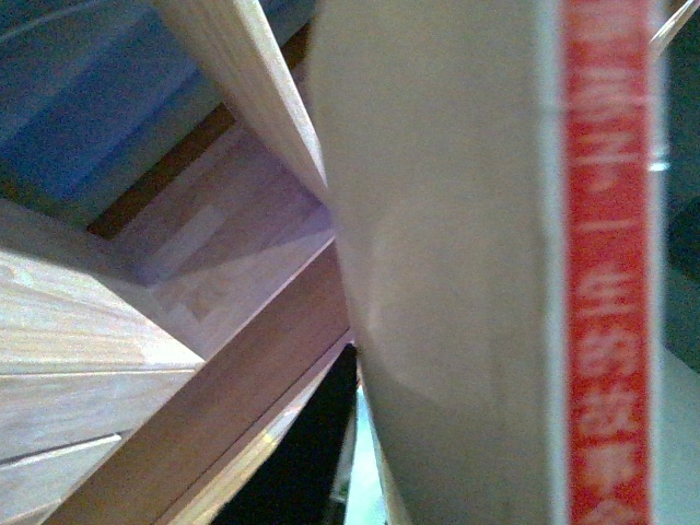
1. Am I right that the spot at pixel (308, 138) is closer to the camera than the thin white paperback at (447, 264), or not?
No.
